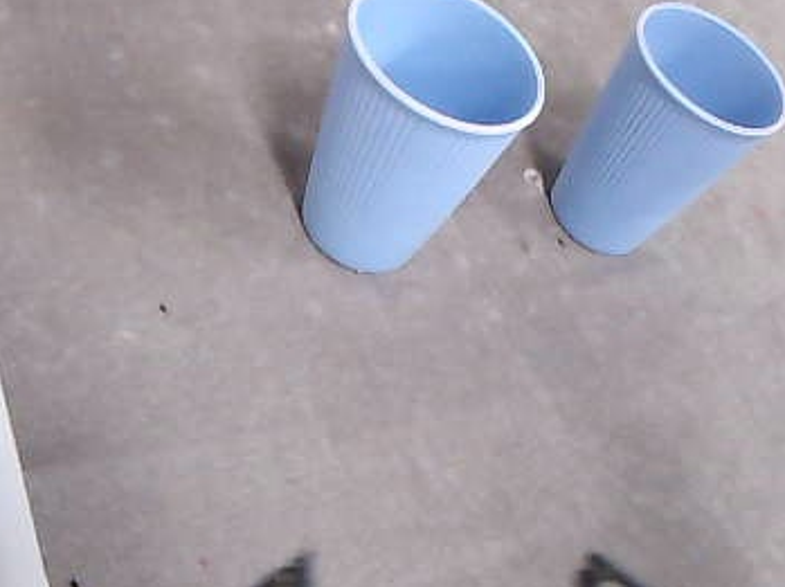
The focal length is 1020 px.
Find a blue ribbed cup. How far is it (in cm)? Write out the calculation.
Position in the image: (437, 86)
Opposite edges: (324, 107), (500, 152)
Span in pixels = sqrt((500 - 324)**2 + (152 - 107)**2) = 182 px
Real span ~ 7.4 cm
Distance = focal length * real span / span in pixels = 1020 * 7.4 / 182 = 41.5 cm
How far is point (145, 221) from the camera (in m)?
0.427
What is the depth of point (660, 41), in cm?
49.8
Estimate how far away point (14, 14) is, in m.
0.461
